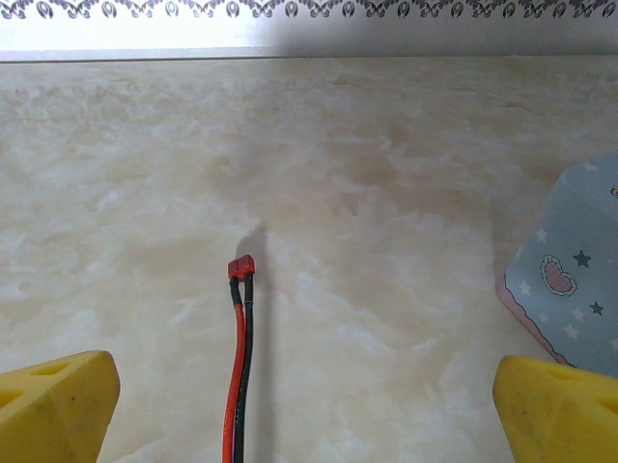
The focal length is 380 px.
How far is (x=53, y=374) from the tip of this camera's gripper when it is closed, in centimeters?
5.5

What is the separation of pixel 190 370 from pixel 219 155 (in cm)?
16.4

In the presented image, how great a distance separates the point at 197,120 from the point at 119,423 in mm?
237

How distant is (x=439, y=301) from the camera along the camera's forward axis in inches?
7.80

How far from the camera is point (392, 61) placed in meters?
0.41

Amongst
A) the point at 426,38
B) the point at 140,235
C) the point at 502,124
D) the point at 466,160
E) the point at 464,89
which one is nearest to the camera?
the point at 140,235

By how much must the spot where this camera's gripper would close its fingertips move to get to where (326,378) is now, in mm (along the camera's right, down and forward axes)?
(10, 30, 74)

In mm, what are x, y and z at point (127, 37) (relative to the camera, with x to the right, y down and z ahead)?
(-180, -204, 388)

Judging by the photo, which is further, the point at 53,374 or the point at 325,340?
the point at 325,340

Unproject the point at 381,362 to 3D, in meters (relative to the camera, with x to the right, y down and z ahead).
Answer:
(0.036, 0.059, 0.174)

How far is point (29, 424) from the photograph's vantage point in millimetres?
66

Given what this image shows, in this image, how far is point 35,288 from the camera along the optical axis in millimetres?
195

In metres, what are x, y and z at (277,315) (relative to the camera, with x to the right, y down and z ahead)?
(-0.012, 0.040, 0.189)

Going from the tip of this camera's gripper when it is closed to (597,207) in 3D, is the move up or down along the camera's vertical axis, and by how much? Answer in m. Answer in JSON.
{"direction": "up", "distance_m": 0.044}

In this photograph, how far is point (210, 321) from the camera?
18.6cm

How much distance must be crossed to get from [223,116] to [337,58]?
0.16 meters

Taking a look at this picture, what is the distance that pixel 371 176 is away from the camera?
269 mm

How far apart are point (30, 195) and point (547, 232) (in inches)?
11.64

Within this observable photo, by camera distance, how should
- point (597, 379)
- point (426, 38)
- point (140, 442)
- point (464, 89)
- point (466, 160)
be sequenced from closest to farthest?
point (597, 379) → point (140, 442) → point (466, 160) → point (464, 89) → point (426, 38)

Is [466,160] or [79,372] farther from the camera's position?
[466,160]

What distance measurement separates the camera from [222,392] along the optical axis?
16.2 centimetres

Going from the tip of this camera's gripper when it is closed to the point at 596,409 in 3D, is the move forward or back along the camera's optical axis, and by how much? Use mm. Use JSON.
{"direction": "back", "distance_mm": 28}

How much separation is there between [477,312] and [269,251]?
0.12m

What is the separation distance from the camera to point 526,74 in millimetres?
396

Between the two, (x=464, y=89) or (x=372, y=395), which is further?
(x=464, y=89)

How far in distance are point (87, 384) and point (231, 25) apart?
39.8 cm

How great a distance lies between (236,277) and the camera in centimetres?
19.6
